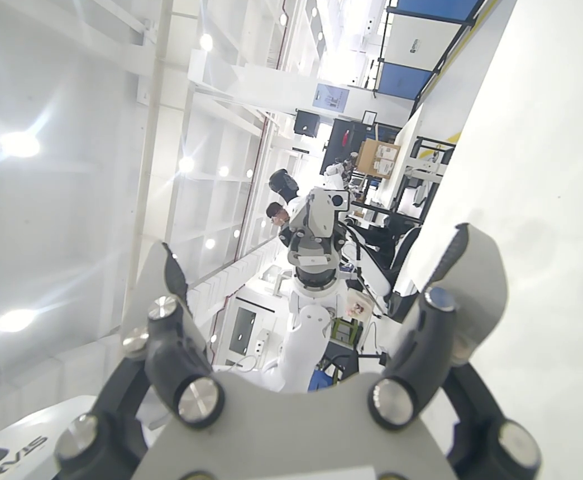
The point at (325, 116) lies at roughly 3.8 m from the camera.
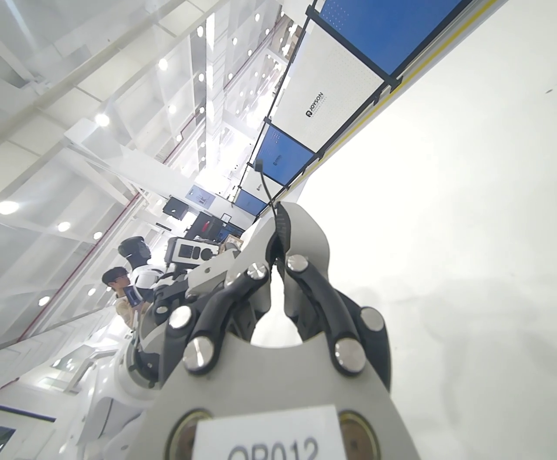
The point at (185, 140) lies at roughly 4.8 m from the camera.
